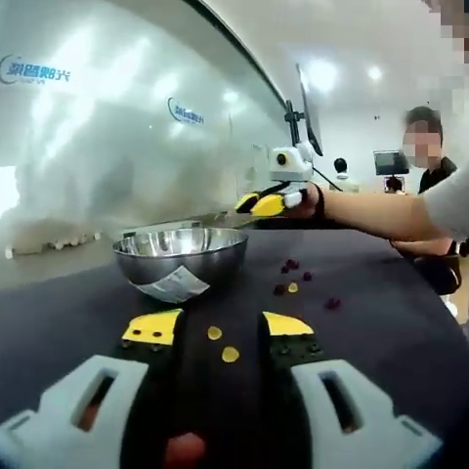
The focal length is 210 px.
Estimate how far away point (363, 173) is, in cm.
304.3
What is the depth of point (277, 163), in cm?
37.3
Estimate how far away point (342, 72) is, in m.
1.875
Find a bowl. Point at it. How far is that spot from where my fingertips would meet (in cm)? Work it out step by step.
Where the fingertips would meet: pixel (212, 305), depth ≈ 12.4 cm
Bowl: pixel (172, 264), depth ≈ 21.1 cm
Forward = object depth - fingertip depth = 21.1 - 12.4 = 8.7 cm
Right of the fingertips ≈ -4.3 cm
Down from the fingertips ≈ -1.0 cm
Total distance = √(forward² + right² + down²) = √(8.7² + (-4.3)² + (-1.0)²) = 9.8 cm
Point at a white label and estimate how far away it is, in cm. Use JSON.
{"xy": [181, 285], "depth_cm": 22.6}
